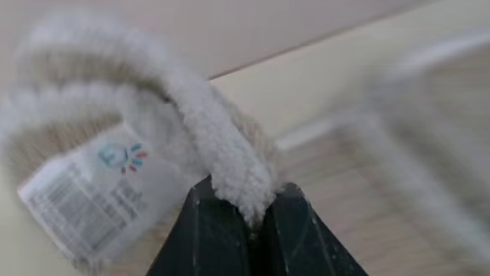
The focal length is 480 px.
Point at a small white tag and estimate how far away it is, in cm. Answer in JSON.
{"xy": [94, 196], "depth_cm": 11.8}
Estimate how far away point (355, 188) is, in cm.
19.6
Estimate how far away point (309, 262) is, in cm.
6.7
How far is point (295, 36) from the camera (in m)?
0.265
